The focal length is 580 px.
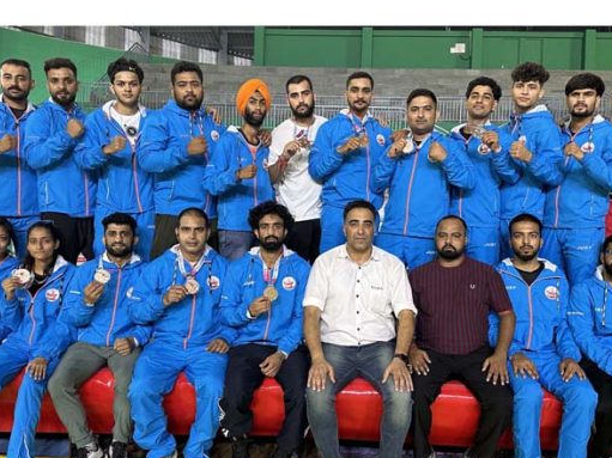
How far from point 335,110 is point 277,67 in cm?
327

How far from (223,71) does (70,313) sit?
12667 mm

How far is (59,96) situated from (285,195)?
188 cm

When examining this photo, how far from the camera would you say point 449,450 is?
4013 millimetres

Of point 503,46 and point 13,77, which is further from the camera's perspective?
point 503,46

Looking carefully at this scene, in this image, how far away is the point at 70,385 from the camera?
3.58 meters

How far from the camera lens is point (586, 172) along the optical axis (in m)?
4.02

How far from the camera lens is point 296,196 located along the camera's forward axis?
485 cm

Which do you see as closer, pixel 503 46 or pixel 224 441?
pixel 224 441

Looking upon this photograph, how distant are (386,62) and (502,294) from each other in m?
14.1

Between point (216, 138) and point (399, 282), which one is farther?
point (216, 138)

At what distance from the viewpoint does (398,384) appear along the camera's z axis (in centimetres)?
337

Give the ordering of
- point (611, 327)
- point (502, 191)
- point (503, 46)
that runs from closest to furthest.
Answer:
point (611, 327), point (502, 191), point (503, 46)

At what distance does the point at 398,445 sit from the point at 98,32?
18.0 meters

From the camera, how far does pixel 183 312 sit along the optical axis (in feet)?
12.6

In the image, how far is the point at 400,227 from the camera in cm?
428

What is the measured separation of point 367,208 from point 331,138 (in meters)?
0.95

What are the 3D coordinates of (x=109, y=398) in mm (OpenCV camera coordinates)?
(-1239, 1075, 3699)

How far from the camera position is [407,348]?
3523mm

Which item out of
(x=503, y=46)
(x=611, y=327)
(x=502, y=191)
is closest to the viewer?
(x=611, y=327)

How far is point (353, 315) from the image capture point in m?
3.69

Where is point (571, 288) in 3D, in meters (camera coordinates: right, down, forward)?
(1.79, 0.40, 3.85)

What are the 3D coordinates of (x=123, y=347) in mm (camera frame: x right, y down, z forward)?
(-1143, 747, 3694)
